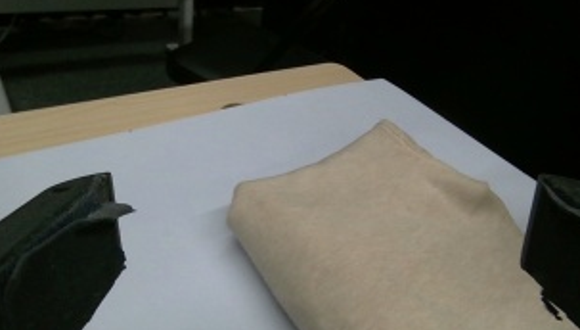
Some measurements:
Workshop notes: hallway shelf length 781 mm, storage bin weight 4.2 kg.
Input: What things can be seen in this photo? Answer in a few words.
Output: Folded beige cloth, white sheet, wooden tabletop, dark gripper fingers
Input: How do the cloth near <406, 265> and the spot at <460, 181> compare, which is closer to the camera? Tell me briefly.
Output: That's the cloth near <406, 265>.
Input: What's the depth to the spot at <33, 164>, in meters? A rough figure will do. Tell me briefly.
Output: The camera is 0.37 m from the spot at <33, 164>.
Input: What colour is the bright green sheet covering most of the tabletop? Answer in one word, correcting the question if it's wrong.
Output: White
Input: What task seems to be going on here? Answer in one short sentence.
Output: The gripper seems to be getting ready to grasp or fold the item between its fingers.
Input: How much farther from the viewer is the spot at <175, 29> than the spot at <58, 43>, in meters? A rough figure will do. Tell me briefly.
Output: The spot at <175, 29> is farther by 0.33 m.
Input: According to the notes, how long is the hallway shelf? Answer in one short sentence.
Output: The hallway shelf is 781 mm long.
